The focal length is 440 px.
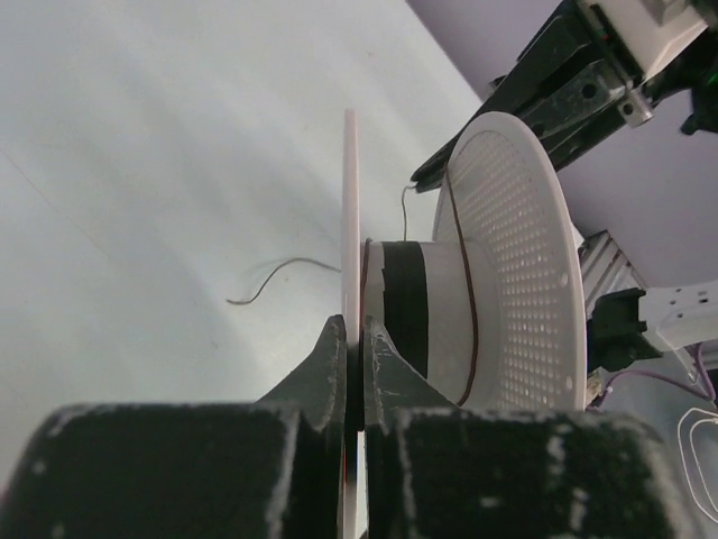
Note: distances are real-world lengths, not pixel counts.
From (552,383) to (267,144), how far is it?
0.471 meters

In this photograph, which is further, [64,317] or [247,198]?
[247,198]

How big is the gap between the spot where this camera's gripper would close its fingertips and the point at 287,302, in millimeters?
337

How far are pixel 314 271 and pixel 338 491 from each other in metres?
0.447

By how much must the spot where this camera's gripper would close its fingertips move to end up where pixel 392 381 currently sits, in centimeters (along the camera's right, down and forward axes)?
(0.8, 0.6, -6.0)

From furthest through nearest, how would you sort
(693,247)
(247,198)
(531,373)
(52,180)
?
(693,247), (247,198), (52,180), (531,373)

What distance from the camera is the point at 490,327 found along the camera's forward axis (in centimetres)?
18.4

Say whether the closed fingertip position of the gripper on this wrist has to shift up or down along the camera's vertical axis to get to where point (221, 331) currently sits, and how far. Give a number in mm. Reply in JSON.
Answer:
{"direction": "down", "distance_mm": 46}

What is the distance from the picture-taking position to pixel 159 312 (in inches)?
16.15

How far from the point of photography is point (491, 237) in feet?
0.636

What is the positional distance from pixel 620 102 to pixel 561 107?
31 mm

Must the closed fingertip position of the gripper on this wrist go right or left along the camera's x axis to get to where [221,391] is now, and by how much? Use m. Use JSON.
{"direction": "left", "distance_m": 0.130}

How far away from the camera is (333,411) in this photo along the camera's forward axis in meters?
0.072

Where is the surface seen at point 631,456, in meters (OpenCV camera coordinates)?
(0.020, 0.014, 0.032)

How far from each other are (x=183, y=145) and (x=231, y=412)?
506mm

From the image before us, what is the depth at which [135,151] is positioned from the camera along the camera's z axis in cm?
45.4

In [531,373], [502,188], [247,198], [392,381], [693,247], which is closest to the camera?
[392,381]

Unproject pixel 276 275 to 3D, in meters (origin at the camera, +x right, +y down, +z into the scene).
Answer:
(-0.092, 0.009, 0.481)

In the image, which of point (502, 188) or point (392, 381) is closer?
point (392, 381)

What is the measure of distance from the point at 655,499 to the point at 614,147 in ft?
2.848

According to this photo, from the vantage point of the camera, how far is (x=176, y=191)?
1.510ft

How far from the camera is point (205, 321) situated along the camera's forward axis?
0.428 m

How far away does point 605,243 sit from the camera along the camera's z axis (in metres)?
0.824

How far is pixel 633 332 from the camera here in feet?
1.703

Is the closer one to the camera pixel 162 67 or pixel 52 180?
pixel 52 180

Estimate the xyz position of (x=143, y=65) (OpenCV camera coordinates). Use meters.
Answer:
(-0.246, -0.226, 0.493)

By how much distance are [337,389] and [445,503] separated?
2.25 inches
